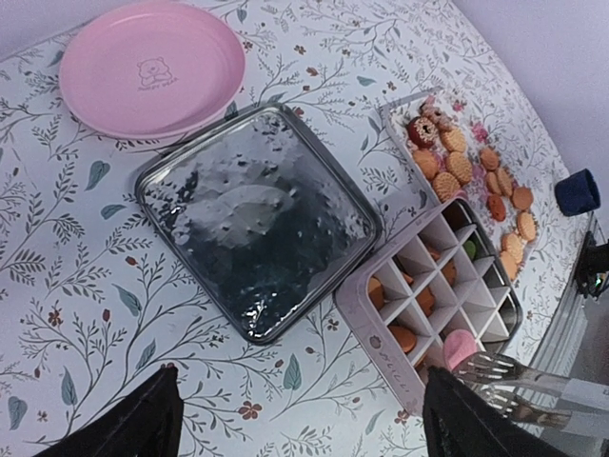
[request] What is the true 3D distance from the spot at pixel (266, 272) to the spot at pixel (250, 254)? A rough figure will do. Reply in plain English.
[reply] In the real scene, the spot at pixel (266, 272) and the spot at pixel (250, 254) are separated by 2 cm, point to point.
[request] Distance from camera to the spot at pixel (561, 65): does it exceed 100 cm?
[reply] no
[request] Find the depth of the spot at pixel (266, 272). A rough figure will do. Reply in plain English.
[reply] By my estimate, the spot at pixel (266, 272) is 28 cm from the camera.
